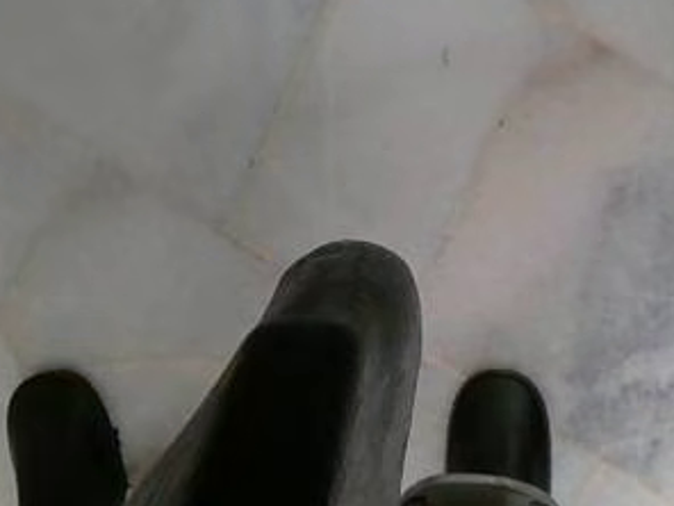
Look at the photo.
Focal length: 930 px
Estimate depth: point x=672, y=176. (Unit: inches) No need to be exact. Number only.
24
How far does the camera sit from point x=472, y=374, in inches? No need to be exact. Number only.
25
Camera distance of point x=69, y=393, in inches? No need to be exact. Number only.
27
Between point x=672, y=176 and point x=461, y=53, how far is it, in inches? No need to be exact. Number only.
7
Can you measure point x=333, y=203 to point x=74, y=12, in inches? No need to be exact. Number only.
9
